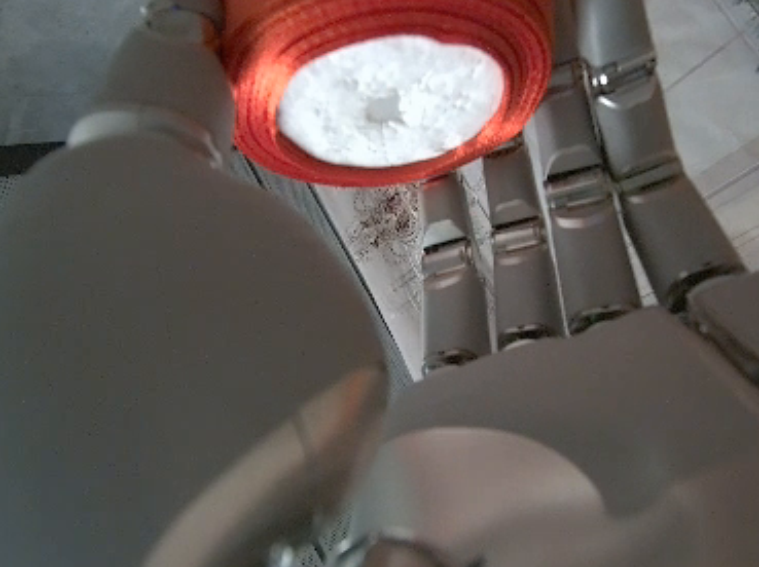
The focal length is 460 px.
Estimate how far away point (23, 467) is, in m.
0.041
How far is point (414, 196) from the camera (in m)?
0.627
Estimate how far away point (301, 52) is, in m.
0.085
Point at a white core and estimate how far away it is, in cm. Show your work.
Position in the image: (391, 99)
Edges: (280, 101), (498, 101)
Size in pixels = 498 - 280 = 218 px
True size: about 4.7 cm
Distance = focal length * true size / size in pixels = 460 * 4.7 / 218 = 9.9 cm
